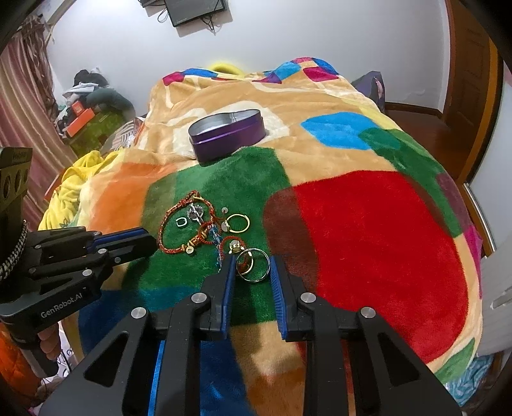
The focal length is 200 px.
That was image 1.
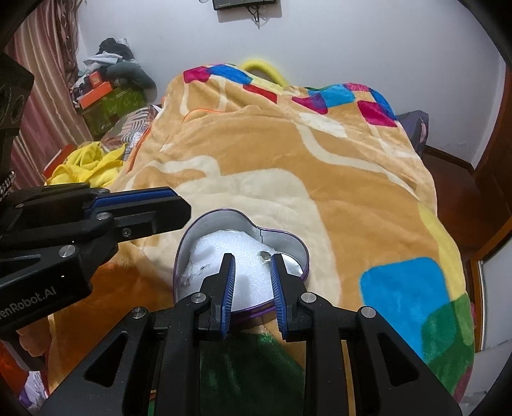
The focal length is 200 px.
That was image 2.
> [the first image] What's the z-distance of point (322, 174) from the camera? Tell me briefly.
I'd estimate 15.6cm.
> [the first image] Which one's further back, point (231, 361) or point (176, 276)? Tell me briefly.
Farther: point (176, 276)
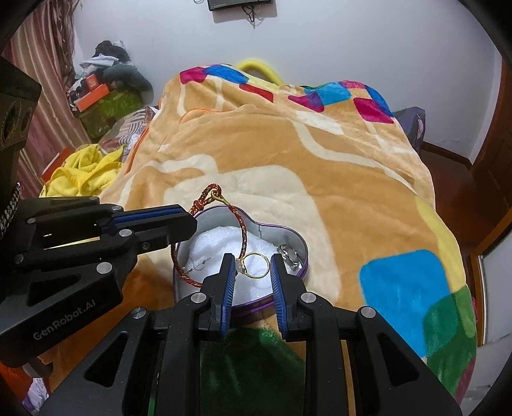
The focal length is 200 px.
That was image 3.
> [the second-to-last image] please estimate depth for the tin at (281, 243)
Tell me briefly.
Somewhere near 15.2cm.
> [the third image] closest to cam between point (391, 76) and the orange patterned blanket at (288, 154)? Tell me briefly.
The orange patterned blanket at (288, 154) is closer to the camera.
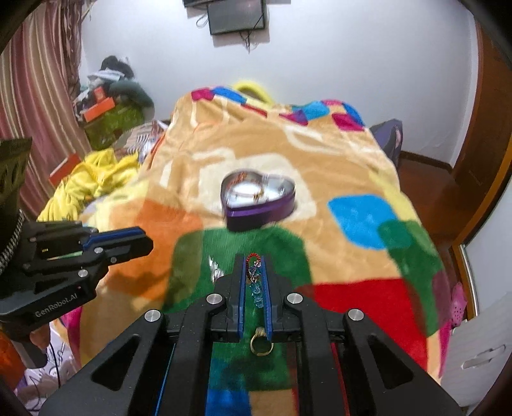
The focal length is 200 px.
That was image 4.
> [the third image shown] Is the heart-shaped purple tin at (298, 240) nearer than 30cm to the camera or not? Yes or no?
yes
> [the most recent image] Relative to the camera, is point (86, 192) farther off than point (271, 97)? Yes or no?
no
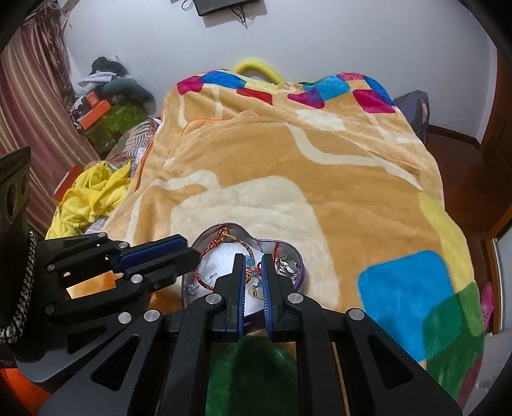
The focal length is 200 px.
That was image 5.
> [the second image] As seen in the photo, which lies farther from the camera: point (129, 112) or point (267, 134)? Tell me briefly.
Farther: point (129, 112)
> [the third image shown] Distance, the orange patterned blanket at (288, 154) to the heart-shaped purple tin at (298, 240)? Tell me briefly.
roughly 12.7cm
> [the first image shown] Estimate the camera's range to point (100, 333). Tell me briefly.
Around 9.9cm.
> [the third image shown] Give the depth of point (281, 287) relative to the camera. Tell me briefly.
Somewhere near 8.5cm.
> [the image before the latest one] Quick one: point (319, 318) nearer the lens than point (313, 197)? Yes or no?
yes
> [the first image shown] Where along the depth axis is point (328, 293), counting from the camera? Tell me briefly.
About 10.3cm.
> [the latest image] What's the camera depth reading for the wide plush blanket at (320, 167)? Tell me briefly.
Roughly 22.3cm from the viewpoint.
